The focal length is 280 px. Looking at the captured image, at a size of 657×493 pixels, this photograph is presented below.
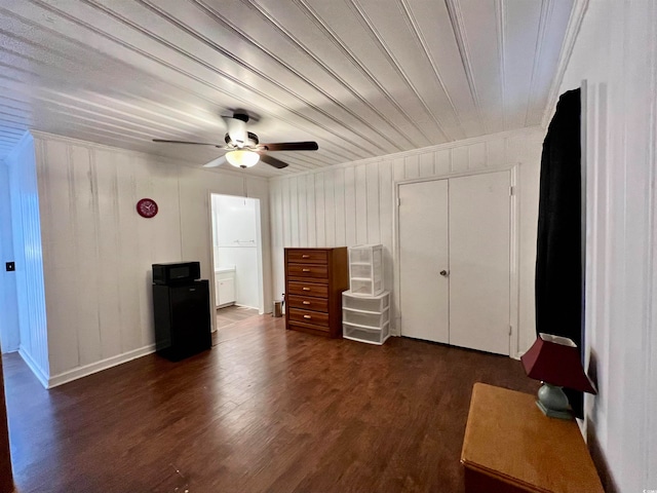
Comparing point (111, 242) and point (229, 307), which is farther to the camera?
point (229, 307)

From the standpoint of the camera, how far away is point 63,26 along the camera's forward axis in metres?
1.33

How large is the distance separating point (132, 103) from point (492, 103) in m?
2.88

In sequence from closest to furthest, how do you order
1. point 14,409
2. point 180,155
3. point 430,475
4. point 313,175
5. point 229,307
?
point 430,475
point 14,409
point 180,155
point 313,175
point 229,307

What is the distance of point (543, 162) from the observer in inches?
79.6

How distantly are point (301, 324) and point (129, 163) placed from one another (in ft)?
9.88

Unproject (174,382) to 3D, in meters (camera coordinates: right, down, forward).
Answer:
(-1.50, 1.32, 2.69)

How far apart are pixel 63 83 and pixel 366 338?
3.74m

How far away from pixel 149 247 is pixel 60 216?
35.0 inches

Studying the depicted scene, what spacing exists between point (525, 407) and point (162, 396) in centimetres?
271

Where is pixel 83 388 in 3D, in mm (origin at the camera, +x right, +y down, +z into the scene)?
(-2330, 1353, 2635)

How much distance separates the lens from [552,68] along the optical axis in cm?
181

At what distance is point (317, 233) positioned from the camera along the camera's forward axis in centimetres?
450

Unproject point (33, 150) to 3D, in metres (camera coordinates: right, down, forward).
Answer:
(-2.80, -0.91, 2.63)

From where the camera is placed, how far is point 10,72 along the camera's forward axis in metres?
1.66

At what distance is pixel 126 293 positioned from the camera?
3268 millimetres

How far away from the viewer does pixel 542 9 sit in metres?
1.32

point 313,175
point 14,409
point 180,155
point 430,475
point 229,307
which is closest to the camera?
point 430,475

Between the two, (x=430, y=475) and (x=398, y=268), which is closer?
(x=430, y=475)

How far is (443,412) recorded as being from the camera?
7.06 ft

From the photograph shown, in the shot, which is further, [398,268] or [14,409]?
[398,268]

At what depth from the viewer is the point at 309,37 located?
1.47 metres

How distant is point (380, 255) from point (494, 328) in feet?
5.16
